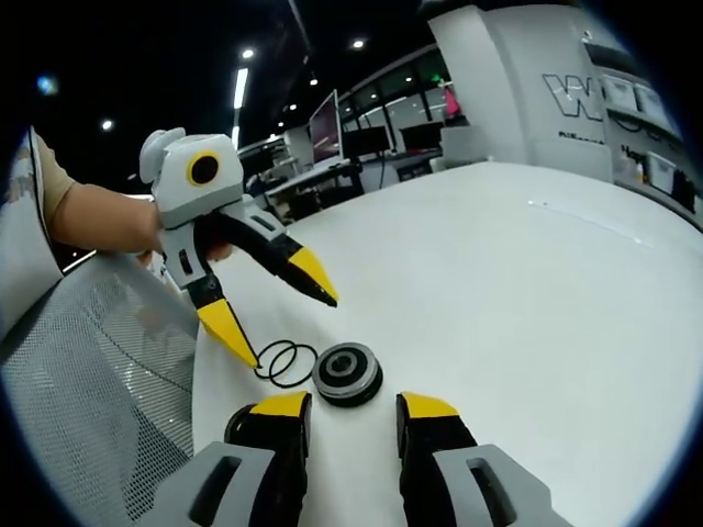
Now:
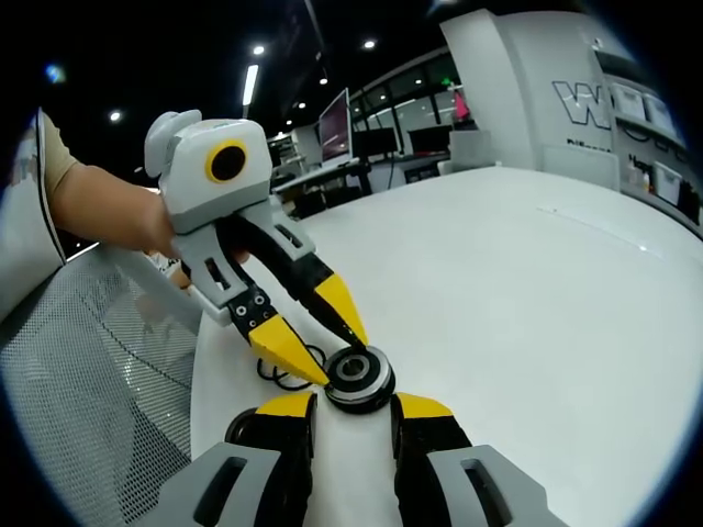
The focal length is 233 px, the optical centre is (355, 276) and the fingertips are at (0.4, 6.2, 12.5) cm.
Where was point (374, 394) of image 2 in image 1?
[362, 388]
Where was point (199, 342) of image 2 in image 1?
[198, 346]
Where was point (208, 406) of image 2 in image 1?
[208, 409]
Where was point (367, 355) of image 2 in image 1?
[354, 351]
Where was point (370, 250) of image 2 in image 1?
[363, 250]
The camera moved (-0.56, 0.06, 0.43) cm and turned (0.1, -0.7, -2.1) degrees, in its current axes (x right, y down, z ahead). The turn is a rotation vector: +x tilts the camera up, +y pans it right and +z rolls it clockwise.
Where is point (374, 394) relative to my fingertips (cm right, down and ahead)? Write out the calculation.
Same point in image 1: (362, 388)
Lens distortion: too large to triangulate
Depth ~ 11.4 cm
Right of the camera ~ 1.1 cm
Down from the camera ~ 6.4 cm
From the fingertips = (right, down, depth) - fingertips = (1.1, 6.4, 11.4) - (0.4, 6.2, 12.5) = (0.7, 0.2, -1.1) cm
Between the fingers? yes
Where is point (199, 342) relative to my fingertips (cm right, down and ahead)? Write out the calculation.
Same point in image 1: (198, 346)
Lens distortion: too large to triangulate
Depth ~ 21.6 cm
Right of the camera ~ -17.9 cm
Down from the camera ~ 7.5 cm
From the fingertips = (right, down, depth) - fingertips = (-17.9, 7.5, 21.6) - (0.4, 6.2, 12.5) = (-18.3, 1.3, 9.1) cm
Between the fingers? no
